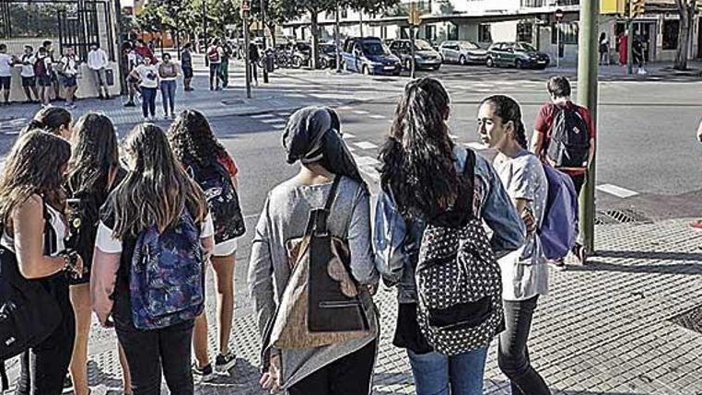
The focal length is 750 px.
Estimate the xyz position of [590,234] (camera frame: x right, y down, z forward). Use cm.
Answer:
(218, 33, 684)

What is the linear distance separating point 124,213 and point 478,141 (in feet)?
37.1

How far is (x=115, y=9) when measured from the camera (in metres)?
24.5

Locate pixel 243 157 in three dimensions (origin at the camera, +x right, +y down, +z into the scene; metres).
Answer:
(-1.79, -0.66, 12.57)

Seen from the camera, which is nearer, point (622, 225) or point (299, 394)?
point (299, 394)

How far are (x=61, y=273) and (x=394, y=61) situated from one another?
3032 centimetres

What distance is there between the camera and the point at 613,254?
6.96m

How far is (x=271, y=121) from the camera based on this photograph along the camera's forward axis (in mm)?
17684

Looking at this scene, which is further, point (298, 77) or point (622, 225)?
point (298, 77)

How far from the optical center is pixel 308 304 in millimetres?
2896

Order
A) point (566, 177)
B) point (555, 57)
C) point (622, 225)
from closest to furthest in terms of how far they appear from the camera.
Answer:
point (566, 177), point (622, 225), point (555, 57)

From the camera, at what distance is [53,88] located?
22.8m

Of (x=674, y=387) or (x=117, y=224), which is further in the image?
(x=674, y=387)

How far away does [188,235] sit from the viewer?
336 centimetres

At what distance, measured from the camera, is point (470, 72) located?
1442 inches

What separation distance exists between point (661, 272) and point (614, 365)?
83.2 inches

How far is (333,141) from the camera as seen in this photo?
9.49 ft

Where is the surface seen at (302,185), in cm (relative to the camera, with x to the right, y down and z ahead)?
(-19, -5, 293)

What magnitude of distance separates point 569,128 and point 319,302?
392cm

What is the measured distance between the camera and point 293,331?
291cm

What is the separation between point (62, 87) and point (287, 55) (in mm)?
20855

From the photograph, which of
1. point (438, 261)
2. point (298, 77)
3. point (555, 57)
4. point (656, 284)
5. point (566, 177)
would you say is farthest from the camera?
point (555, 57)

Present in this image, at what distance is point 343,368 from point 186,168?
68.3 inches
